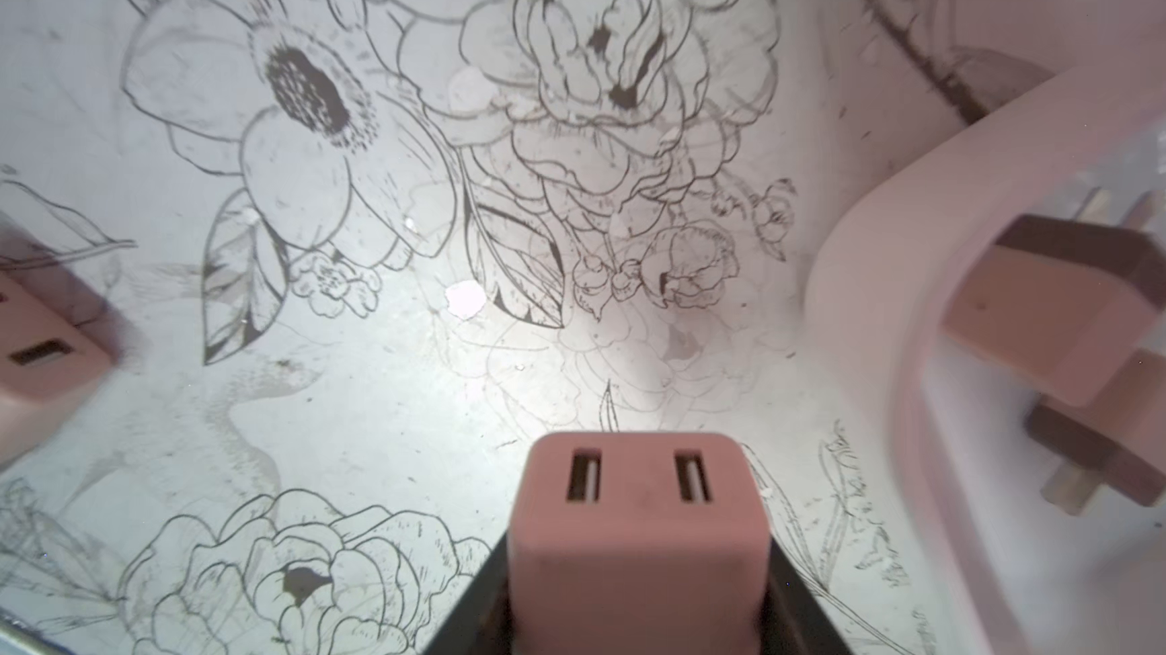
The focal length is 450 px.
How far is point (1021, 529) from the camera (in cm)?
19.9
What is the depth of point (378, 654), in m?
0.171
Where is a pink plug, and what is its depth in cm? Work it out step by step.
Pixel: (639, 537)
Edges: (508, 566), (767, 566)
Apparent span = 767 - 508 = 259 px
Physical span ≈ 3.9 cm
Depth = focal length × physical span / apparent span = 450 × 3.9 / 259 = 6.8 cm
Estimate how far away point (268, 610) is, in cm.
16.0
